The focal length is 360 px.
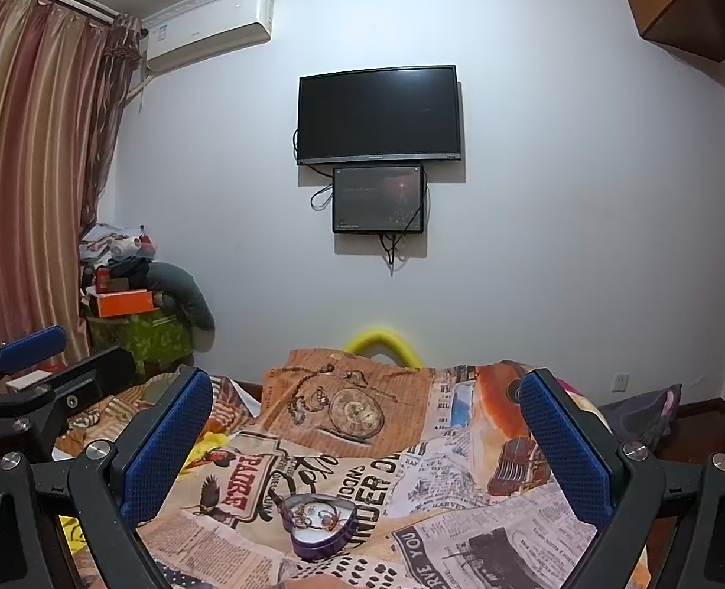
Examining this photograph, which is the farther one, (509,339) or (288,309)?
(288,309)

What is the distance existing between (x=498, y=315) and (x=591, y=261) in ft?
1.657

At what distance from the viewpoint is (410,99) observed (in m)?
1.407

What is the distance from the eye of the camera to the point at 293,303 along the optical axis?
1745 millimetres

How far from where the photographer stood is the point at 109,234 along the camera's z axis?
1729 millimetres

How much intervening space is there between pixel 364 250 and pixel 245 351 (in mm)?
825

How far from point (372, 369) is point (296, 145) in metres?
1.101

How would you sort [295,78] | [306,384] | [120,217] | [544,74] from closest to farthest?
[306,384]
[544,74]
[295,78]
[120,217]

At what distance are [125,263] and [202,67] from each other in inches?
48.09

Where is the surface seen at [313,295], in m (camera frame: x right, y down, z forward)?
(-0.231, 0.004, 1.717)

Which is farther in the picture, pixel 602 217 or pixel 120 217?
pixel 120 217

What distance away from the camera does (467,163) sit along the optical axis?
4.821 ft

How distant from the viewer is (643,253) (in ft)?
4.389

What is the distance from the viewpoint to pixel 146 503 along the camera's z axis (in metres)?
0.071

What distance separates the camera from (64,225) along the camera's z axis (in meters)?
1.422

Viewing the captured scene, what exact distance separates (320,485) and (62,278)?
69.48 inches

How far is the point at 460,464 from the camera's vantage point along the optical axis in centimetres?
56.5

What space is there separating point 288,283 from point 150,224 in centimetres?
98.2

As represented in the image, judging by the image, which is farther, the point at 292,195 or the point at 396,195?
the point at 292,195

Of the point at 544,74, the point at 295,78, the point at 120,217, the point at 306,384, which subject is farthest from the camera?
the point at 120,217

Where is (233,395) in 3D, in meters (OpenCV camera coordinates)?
(-0.433, 0.344, 1.146)

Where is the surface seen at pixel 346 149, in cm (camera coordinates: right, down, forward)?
(-7.0, -63.0, 150.1)

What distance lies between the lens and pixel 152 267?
5.135ft
